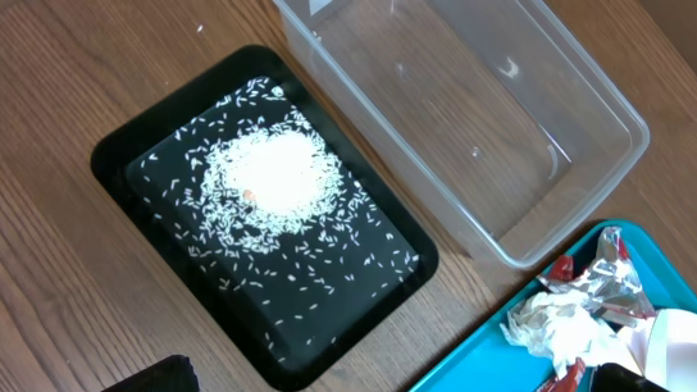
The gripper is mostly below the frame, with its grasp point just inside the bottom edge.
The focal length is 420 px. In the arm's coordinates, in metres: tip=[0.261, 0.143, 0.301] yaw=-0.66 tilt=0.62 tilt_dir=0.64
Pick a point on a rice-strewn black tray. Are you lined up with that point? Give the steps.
Rice-strewn black tray: pixel (112, 160)
Spot straight below the gripper: (332, 311)
Gap right in the picture ≈ -0.195 m
Gap up in the picture ≈ 0.130 m
Picture right, in the arm's axes = (cos(yaw), sin(yaw)) = (cos(-0.66), sin(-0.66)) = (0.790, -0.613)
Picture up, in the arm's axes = (-sin(yaw), cos(yaw)) = (0.613, 0.790)
Move = gap right * picture right + gap up * picture up = -0.195 * (0.790, -0.613) + 0.130 * (0.613, 0.790) = (-0.074, 0.222) m
Goal = tip + move = (0.261, 0.143) + (-0.074, 0.222) = (0.187, 0.365) m
Distance to move = sqrt((-0.074)^2 + 0.222^2) = 0.234 m
Lined up (within 0.02 m)? 0.234 >= 0.02, so no
